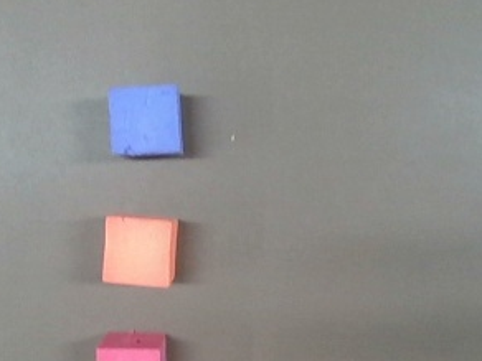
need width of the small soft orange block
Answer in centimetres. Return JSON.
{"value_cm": 6}

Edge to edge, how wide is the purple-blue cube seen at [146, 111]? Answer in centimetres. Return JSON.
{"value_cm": 6}

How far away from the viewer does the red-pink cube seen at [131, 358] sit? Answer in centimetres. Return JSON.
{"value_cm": 60}

